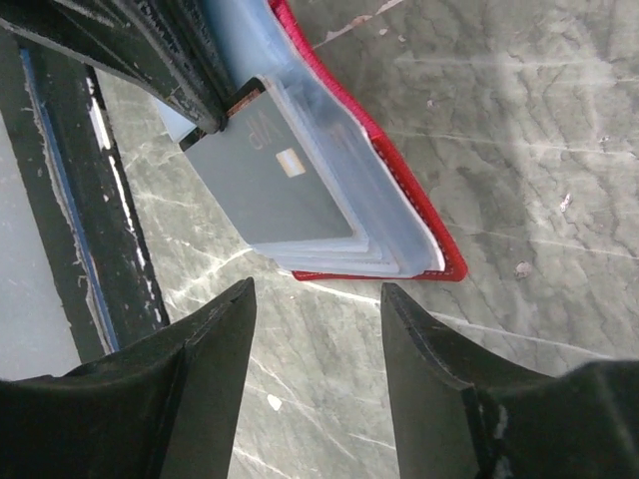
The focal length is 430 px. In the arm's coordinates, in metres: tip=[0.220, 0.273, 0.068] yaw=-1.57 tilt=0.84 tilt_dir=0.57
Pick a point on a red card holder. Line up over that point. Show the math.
Red card holder: pixel (455, 271)
Spot straight below the gripper: (336, 281)
Error right in the image ≈ 0.035 m
Error up in the image ≈ 0.002 m
Image right, in the arm's axes = (cos(yaw), sin(yaw)) = (cos(-1.57), sin(-1.57)) = (0.001, -1.000)
Image up, in the arm's axes = (-sin(yaw), cos(yaw)) = (1.000, 0.001)
Move = error right · image right + error up · image up = 0.035 · (0.001, -1.000) + 0.002 · (1.000, 0.001) = (0.002, -0.035) m
Target = tip + move = (0.220, 0.273) + (0.002, -0.035) = (0.222, 0.238) m
Length of the move = √(0.002² + (-0.035)²) = 0.035 m
Lined up already (within 0.02 m)? 0.035 ≥ 0.02, so no
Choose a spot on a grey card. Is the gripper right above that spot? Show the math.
Grey card: pixel (249, 160)
Spot straight below the gripper: (336, 281)
Error right in the image ≈ -0.021 m
Error up in the image ≈ 0.045 m
Image right, in the arm's axes = (cos(yaw), sin(yaw)) = (cos(-1.57), sin(-1.57)) = (0.001, -1.000)
Image up, in the arm's axes = (-sin(yaw), cos(yaw)) = (1.000, 0.001)
Move = error right · image right + error up · image up = -0.021 · (0.001, -1.000) + 0.045 · (1.000, 0.001) = (0.045, 0.021) m
Target = tip + move = (0.220, 0.273) + (0.045, 0.021) = (0.265, 0.294) m
Length of the move = √(0.045² + 0.021²) = 0.050 m
Lined up (within 0.02 m)? 0.050 ≥ 0.02, so no
